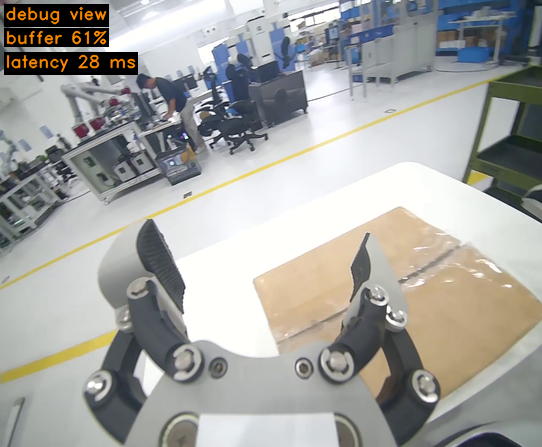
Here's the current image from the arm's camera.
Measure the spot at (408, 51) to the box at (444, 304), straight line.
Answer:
4.86 m
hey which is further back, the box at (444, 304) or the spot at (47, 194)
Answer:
the spot at (47, 194)
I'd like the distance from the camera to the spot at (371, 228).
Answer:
0.35 m
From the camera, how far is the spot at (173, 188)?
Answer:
2.80 m
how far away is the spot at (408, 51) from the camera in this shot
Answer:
3.20 m
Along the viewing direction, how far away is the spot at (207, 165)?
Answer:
3.08 m
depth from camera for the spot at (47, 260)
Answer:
2.37 m
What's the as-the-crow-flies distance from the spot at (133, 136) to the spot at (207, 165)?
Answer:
1.50 m
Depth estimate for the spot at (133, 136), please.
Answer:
3.33 m
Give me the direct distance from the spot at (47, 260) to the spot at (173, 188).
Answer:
1.80 m
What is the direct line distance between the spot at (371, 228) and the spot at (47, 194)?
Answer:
5.77 m
